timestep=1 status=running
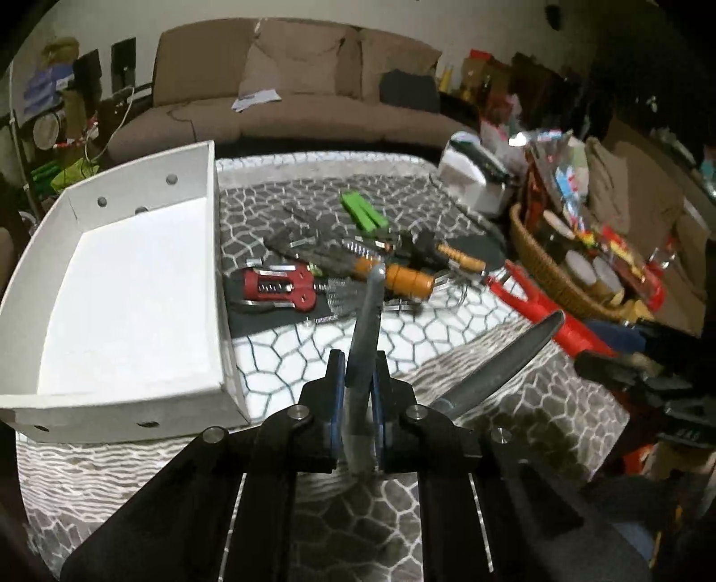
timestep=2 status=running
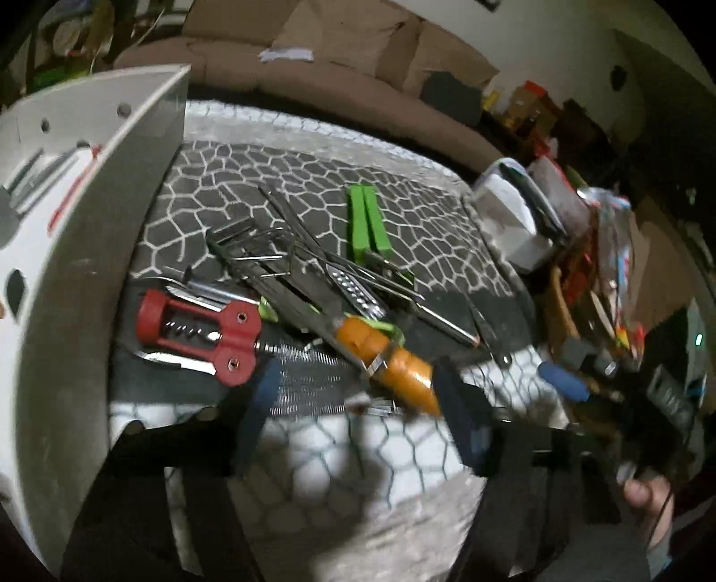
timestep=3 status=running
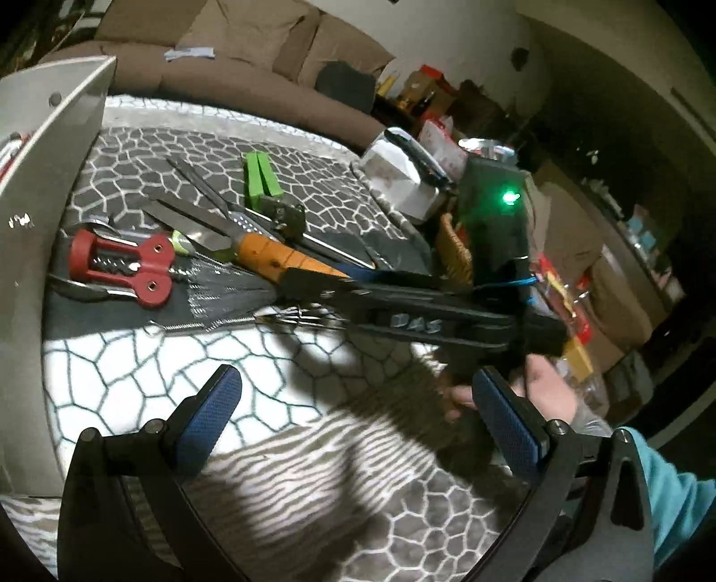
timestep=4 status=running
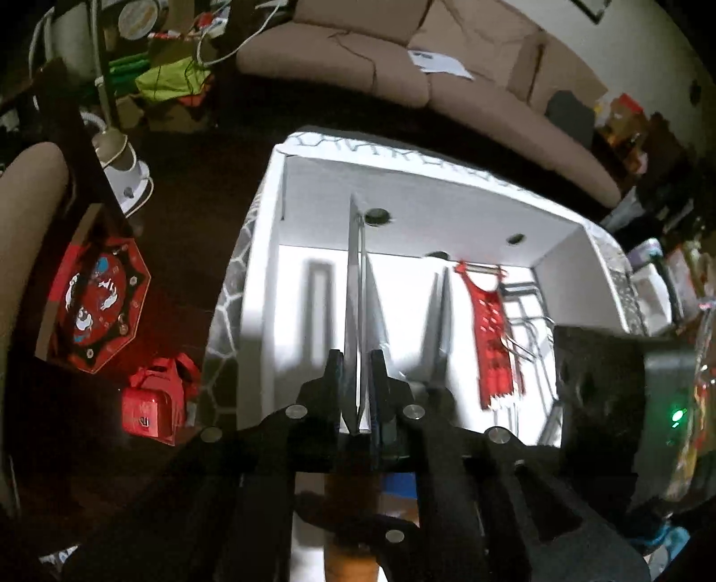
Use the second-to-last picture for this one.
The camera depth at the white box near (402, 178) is 46 cm.
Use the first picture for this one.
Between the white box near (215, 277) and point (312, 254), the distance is 18 cm.
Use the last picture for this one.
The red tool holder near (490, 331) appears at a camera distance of 24 cm.
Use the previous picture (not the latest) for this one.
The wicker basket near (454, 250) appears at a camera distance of 40 cm.
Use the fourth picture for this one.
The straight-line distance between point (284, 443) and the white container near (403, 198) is 18 cm.
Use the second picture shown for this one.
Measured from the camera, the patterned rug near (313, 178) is 34 cm away.
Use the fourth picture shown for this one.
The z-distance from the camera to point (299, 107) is 72 cm.
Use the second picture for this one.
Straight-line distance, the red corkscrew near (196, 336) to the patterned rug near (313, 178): 25 cm.
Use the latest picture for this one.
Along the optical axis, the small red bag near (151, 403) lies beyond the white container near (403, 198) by 12 cm.
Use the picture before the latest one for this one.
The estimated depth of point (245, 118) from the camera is 45 cm.
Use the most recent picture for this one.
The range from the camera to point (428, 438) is 7 cm.
